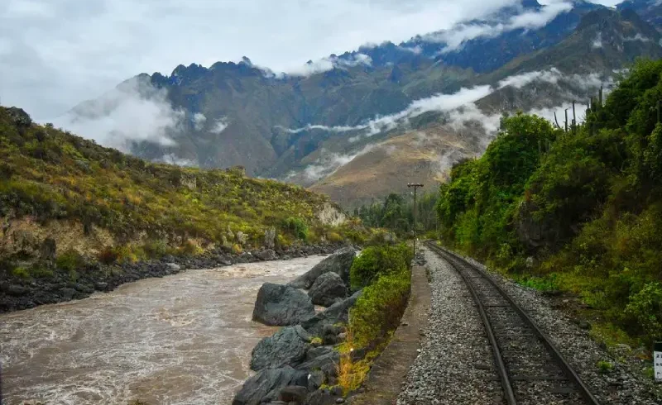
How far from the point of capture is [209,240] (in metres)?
61.9

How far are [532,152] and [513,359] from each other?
86.9ft

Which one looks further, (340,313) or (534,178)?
(534,178)

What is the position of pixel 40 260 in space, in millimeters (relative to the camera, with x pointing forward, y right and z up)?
(33312, -21811, -4375)

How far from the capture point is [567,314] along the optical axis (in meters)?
15.2

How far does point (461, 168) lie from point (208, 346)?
1778 inches

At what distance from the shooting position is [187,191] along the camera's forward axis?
7856 cm

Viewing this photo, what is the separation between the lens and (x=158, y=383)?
15945 millimetres

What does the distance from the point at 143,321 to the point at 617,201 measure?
25.0 metres

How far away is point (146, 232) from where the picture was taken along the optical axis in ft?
167

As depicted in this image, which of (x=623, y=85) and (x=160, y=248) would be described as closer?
(x=623, y=85)

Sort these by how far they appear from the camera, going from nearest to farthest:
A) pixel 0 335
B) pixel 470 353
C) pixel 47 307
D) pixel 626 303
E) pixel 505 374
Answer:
pixel 505 374 → pixel 470 353 → pixel 626 303 → pixel 0 335 → pixel 47 307

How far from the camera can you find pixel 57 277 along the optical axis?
108 ft

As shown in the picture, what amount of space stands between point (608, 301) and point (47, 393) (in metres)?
18.9

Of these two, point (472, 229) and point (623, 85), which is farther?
point (472, 229)

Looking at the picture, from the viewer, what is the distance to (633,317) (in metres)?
12.6

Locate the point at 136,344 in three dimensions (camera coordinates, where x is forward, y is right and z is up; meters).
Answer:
(20.77, -9.11, -6.63)

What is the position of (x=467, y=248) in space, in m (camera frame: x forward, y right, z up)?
(46.00, 14.18, -4.76)

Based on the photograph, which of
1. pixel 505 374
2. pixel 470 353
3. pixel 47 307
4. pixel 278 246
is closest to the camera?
pixel 505 374

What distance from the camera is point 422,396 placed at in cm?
915

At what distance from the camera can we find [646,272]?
14367 mm

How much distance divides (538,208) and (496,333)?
14.6 meters

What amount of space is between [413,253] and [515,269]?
10.7 meters
